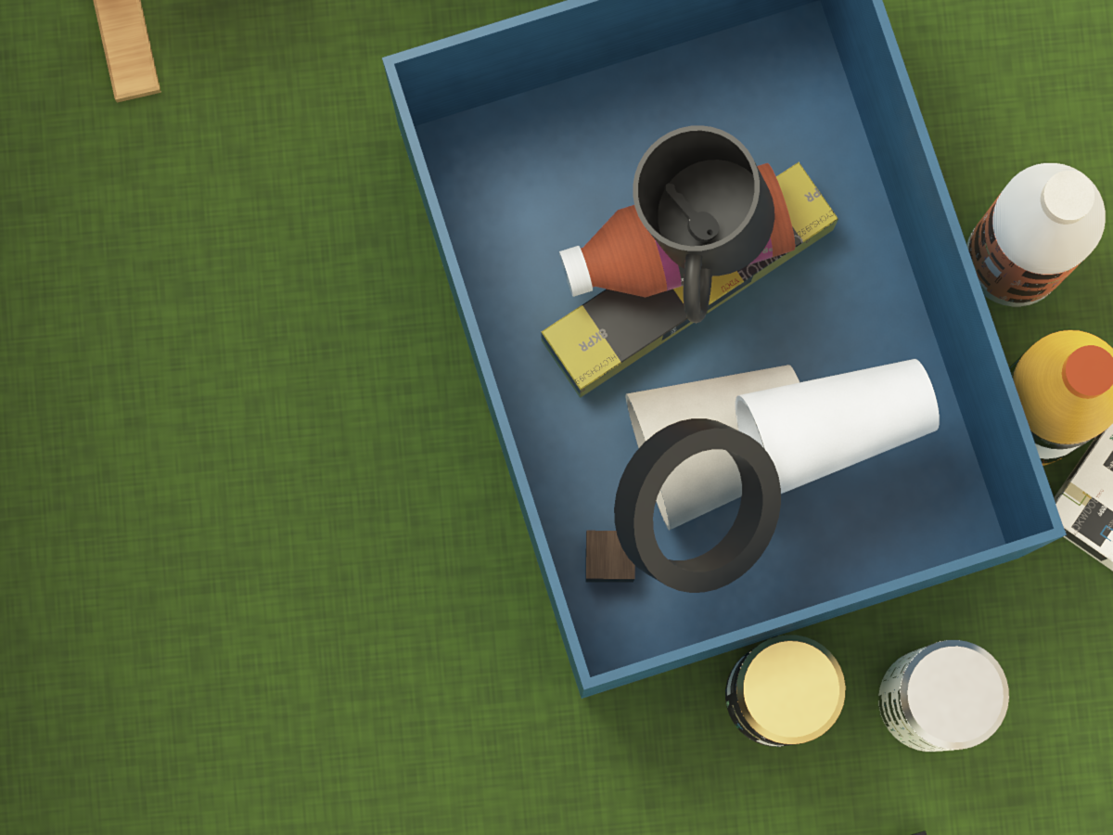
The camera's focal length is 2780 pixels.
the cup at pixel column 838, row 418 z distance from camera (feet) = 6
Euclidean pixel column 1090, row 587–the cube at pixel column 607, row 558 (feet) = 1
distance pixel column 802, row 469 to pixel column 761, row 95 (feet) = 1
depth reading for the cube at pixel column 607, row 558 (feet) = 6
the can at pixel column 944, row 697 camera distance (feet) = 6
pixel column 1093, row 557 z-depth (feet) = 6
